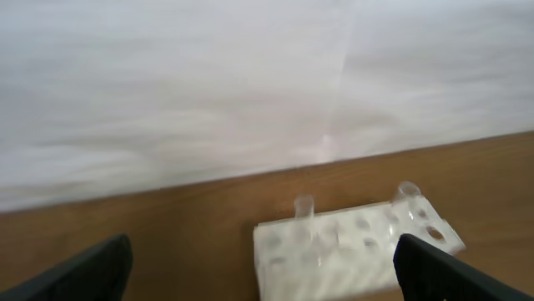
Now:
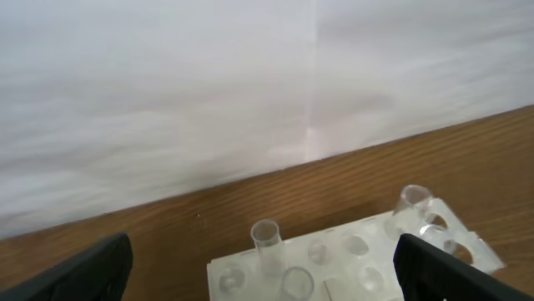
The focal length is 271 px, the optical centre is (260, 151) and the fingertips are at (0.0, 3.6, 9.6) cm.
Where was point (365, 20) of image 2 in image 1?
[381, 58]
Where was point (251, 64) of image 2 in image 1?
[290, 82]
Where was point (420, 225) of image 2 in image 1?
[410, 213]
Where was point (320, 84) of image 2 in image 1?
[341, 103]
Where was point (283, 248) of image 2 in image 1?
[313, 220]
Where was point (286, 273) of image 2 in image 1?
[314, 238]
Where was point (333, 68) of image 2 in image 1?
[352, 91]
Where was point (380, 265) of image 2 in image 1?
[379, 239]
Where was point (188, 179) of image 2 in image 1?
[222, 167]
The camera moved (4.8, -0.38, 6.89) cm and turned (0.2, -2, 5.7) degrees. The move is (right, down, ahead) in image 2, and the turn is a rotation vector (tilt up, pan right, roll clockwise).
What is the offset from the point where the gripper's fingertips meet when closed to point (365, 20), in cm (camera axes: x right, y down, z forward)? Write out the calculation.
Same point in image 1: (381, 58)
Lens distortion: small
Without the rotation = (381, 58) rotated by (-0.2, 2, -5.7) degrees = (382, 45)
Disparity in y = 45 - 20 = 25 px
Pixels from centre = 45 - 151 = -106 px
Depth = (focal length * move down - pixels from centre * move ahead) / disparity = (271 * (-0.38) - (-106) * 6.89) / 25 = (-102.98 - (-730.34)) / 25 = 627.36 / 25 = 25.1 cm
Right of the camera = (x - centre x) * depth / focal length = (365 - 260) * 25.1 / 271 = 9.7 cm
Down from the camera = (y - centre y) * depth / focal length = (20 - 151) * 25.1 / 271 = -12.1 cm
Offset = (right, down, depth) - fingertips = (9.7, -12.1, 25.1) - (0.0, 3.6, 9.6) = (9.7, -15.7, 15.5) cm
If I closed now, would that point be between the fingertips? no
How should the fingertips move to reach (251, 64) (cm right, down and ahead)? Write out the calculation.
Same point in image 1: (290, 82)
Lens distortion: small
Without the rotation = (290, 82) rotated by (-0.2, 2, -5.7) degrees = (293, 80)
Disparity in x = 293 - 251 = 42 px
Pixels from centre = 293 - 260 = 33 px
Depth = (focal length * move right - pixels from centre * move ahead) / disparity = (271 * 4.8 - 33 * 6.89) / 42 = (1300.8 - 227.37) / 42 = 1073.43 / 42 = 25.6 cm
Right of the camera = (x - centre x) * depth / focal length = (251 - 260) * 25.6 / 271 = -0.9 cm
Down from the camera = (y - centre y) * depth / focal length = (64 - 151) * 25.6 / 271 = -8.2 cm
Offset = (right, down, depth) - fingertips = (-0.9, -8.2, 25.6) - (0.0, 3.6, 9.6) = (-0.9, -11.8, 16.0) cm
If I closed now, would that point be between the fingertips? no
